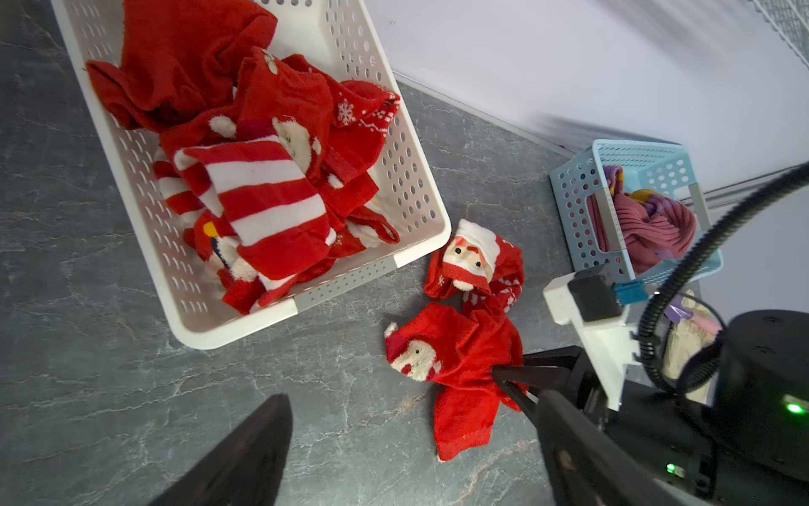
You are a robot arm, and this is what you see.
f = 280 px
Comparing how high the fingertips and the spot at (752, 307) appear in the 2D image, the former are lower.
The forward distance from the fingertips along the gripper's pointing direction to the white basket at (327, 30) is 32.5 cm.
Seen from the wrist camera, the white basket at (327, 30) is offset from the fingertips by 9.0 cm left.
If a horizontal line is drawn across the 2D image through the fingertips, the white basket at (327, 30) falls above it.
